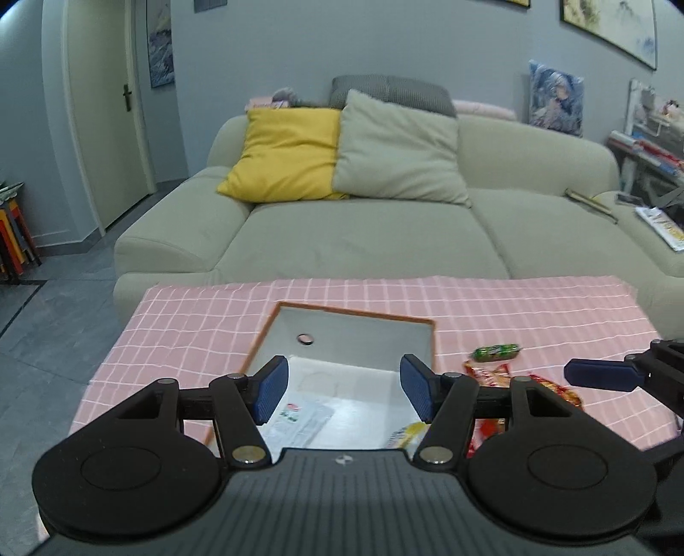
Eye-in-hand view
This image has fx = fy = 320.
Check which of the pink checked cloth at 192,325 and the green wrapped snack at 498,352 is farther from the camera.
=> From the camera's viewpoint, the farther of the pink checked cloth at 192,325 and the green wrapped snack at 498,352 is the pink checked cloth.
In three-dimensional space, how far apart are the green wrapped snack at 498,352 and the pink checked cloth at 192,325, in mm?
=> In the real scene, the green wrapped snack at 498,352 and the pink checked cloth at 192,325 are separated by 527 mm, point to point.
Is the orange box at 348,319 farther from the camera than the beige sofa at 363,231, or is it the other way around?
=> Of the orange box at 348,319 and the beige sofa at 363,231, the one with the larger depth is the beige sofa.
